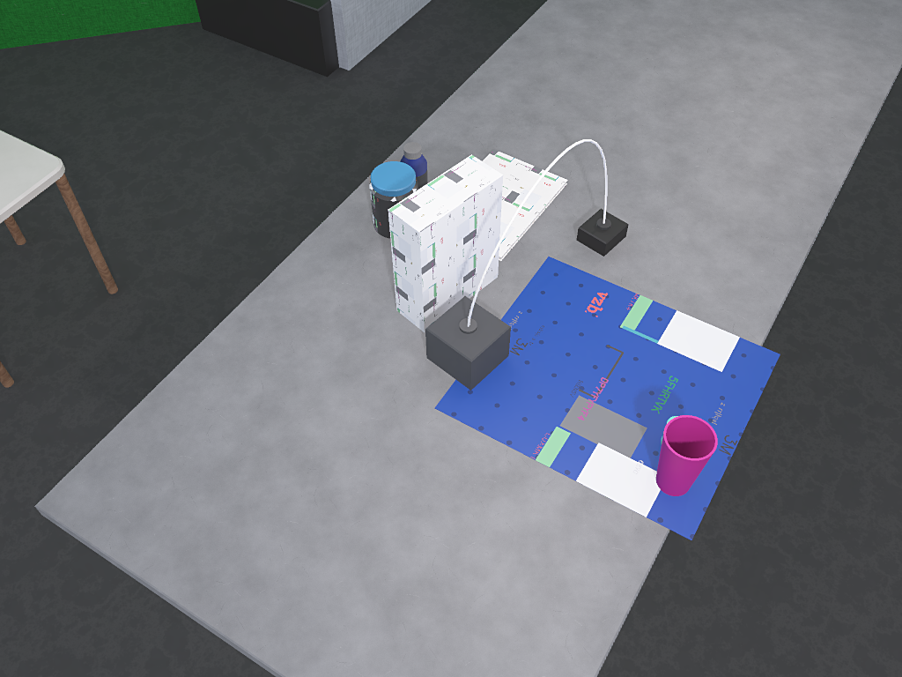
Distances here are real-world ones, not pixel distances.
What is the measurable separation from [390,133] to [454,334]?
5.931ft

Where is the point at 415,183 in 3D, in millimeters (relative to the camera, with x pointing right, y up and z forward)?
(-58, 252, 1398)

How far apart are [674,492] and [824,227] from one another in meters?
1.765

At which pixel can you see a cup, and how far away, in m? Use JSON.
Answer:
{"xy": [688, 444], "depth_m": 1.136}

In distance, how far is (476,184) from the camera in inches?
48.01

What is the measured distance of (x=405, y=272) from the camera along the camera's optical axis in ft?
4.137

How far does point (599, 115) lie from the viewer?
1666mm

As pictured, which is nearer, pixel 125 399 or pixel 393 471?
pixel 393 471

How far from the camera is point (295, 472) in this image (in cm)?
118.0

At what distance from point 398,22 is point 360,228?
205.7cm

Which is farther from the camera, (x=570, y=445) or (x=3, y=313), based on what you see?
(x=3, y=313)

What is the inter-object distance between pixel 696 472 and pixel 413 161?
694mm

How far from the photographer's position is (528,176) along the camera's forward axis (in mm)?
1542

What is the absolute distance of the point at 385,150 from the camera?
2841mm

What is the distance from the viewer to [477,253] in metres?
1.310

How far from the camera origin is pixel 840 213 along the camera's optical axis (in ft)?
8.658

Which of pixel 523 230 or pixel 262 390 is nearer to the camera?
pixel 262 390

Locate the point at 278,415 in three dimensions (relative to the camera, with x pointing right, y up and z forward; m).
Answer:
(-0.248, -0.111, 1.238)
